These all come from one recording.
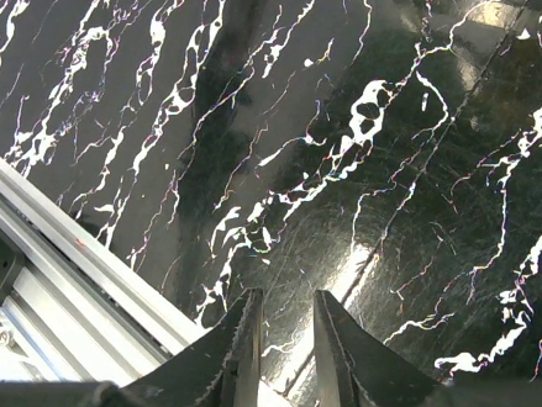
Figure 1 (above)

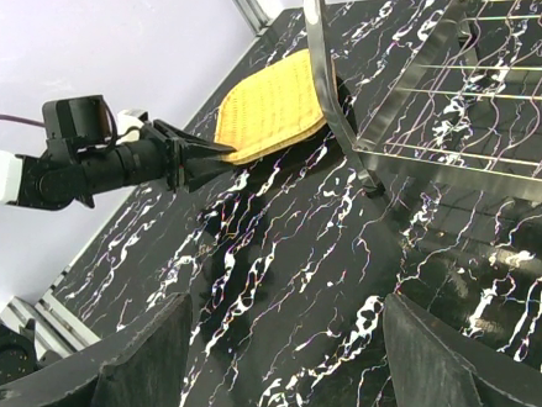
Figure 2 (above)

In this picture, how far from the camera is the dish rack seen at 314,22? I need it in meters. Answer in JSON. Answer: {"result_m": 0.448}
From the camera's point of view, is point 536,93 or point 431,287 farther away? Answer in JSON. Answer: {"result": "point 536,93"}
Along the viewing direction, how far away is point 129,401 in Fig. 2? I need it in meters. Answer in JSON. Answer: {"result_m": 0.088}
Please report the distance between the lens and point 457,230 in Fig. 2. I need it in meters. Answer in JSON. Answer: {"result_m": 0.473}
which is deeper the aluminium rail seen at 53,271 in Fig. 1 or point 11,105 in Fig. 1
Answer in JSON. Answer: {"result": "point 11,105 in Fig. 1"}
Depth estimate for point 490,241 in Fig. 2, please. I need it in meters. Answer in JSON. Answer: {"result_m": 0.447}
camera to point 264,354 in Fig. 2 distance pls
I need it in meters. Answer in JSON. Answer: {"result_m": 0.501}
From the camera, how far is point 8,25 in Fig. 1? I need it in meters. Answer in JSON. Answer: {"result_m": 0.551}
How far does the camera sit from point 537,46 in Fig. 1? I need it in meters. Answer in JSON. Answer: {"result_m": 0.272}
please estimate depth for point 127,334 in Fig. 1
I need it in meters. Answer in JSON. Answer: {"result_m": 0.357}
